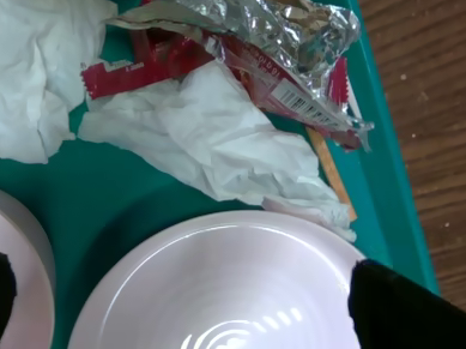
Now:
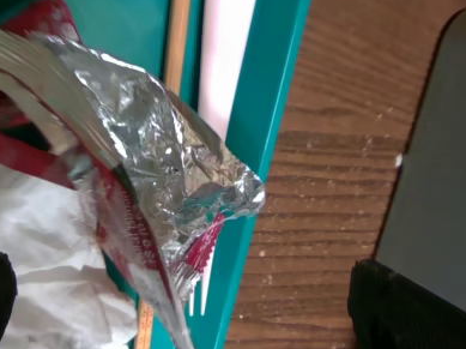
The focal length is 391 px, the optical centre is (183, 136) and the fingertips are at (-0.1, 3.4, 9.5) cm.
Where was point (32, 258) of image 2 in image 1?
[219, 127]
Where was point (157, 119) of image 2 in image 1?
[248, 9]
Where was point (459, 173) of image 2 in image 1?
out of view
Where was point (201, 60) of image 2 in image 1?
out of view
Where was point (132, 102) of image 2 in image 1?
[227, 6]
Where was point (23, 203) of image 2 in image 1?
[198, 99]
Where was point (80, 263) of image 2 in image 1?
[251, 123]
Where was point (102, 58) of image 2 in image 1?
out of view
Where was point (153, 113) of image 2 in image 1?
[244, 6]
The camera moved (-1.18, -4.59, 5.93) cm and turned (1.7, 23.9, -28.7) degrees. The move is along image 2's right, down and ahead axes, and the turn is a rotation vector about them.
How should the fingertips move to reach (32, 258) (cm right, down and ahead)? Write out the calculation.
In image 1: (219, 127)
Lens distortion: small
Corrected for the turn = (219, 127) rotated by (-1.7, -23.9, 28.7) degrees = (55, 116)
Parallax in y = 116 - 258 = -142 px
Pixels from centre = 116 - 136 = -20 px
Depth = (focal length * move down - pixels from centre * move ahead) / parallax = (391 * (-4.59) - (-20) * 5.93) / (-142) = (-1794.69 - (-118.6)) / (-142) = -1676.09 / (-142) = 11.8 cm
Right of the camera = (x - centre x) * depth / focal length = (32 - 183) * 11.8 / 391 = -4.6 cm
Down from the camera = (y - centre y) * depth / focal length = (258 - 136) * 11.8 / 391 = 3.7 cm
Offset = (right, down, depth) - fingertips = (-4.6, 3.7, 11.8) - (-0.1, 3.4, 9.5) = (-4.5, 0.3, 2.3) cm
Would closing now pinch that exact spot? no
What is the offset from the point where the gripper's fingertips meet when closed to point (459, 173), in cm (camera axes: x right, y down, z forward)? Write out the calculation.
In image 1: out of view, so can't triangulate
Depth: about 20.2 cm
Right of the camera: about 14.5 cm
Down from the camera: about 1.9 cm
Offset = (right, down, depth) - fingertips = (14.5, 1.9, 20.2) - (-0.1, 3.4, 9.5) = (14.6, -1.5, 10.7) cm
Would closing now pinch that exact spot? no
